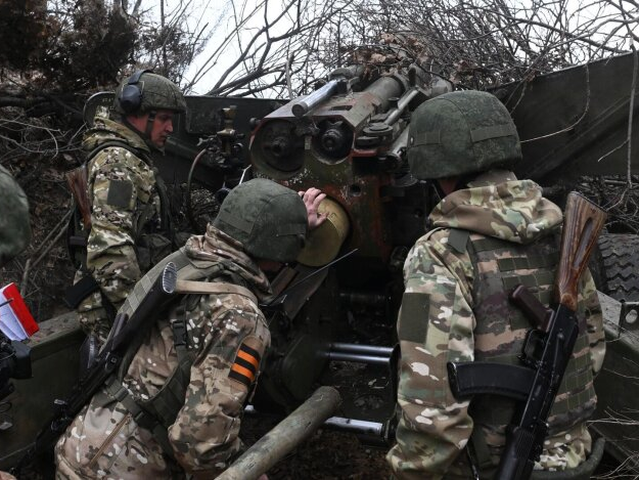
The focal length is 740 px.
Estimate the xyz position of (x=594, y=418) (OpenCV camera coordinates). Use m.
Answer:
(1.41, 0.91, 3.85)

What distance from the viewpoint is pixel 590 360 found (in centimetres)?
289

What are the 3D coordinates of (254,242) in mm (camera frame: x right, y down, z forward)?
(-269, 8, 3019)

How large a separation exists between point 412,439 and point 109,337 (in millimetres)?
1347

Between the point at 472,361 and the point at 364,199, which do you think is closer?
the point at 472,361

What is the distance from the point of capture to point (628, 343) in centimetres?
362

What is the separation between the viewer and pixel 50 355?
14.4 ft

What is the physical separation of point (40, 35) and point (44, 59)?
0.34 metres

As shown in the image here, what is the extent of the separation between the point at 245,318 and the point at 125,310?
25.1 inches

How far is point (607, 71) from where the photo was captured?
4.49m

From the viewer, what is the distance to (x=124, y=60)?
657 cm

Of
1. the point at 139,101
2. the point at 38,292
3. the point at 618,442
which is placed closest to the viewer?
the point at 618,442

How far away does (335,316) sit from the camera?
15.2ft

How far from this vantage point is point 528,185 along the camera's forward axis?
279 centimetres

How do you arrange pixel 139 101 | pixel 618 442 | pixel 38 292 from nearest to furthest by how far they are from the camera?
pixel 618 442
pixel 139 101
pixel 38 292

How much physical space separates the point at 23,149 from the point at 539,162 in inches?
160

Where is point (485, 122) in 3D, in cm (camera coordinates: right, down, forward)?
(63, -45, 282)

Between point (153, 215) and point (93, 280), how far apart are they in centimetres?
56

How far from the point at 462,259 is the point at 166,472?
141 centimetres

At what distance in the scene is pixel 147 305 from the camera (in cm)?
275

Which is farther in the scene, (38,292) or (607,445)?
(38,292)

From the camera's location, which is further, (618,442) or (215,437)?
(618,442)

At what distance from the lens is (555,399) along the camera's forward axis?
8.98 feet
